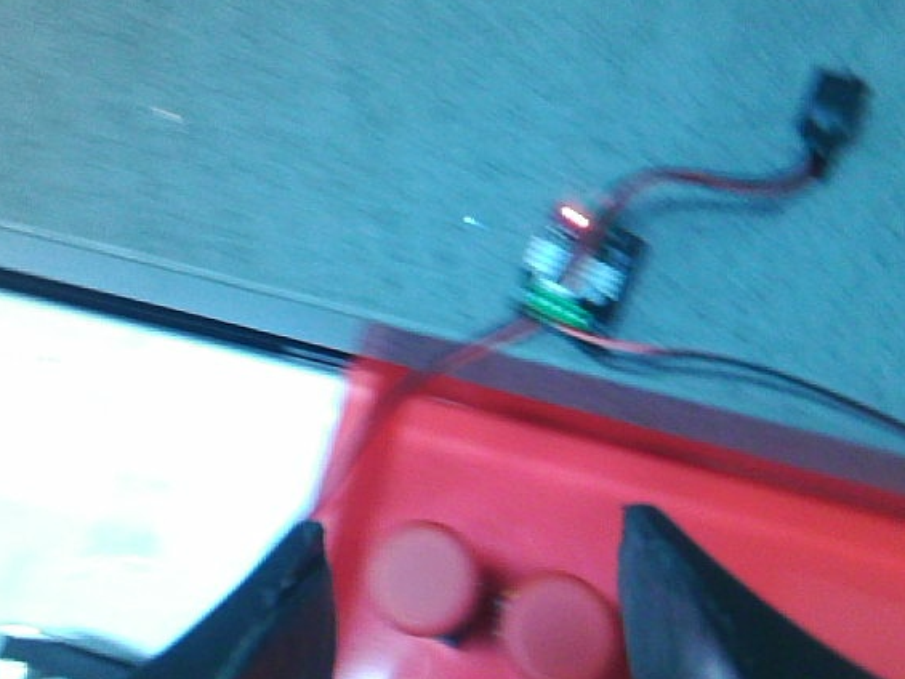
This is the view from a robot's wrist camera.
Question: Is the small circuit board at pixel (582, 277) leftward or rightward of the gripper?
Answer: Right!

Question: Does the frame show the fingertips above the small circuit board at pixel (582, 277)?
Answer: No.

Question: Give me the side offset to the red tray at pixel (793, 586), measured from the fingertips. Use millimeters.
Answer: About 135 millimeters to the right.

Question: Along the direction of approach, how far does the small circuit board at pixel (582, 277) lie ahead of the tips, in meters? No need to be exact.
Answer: 0.17 meters from the fingertips.

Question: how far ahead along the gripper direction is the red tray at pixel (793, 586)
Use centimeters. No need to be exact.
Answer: About 19 centimeters along the axis.

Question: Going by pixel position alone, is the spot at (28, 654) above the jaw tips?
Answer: No.

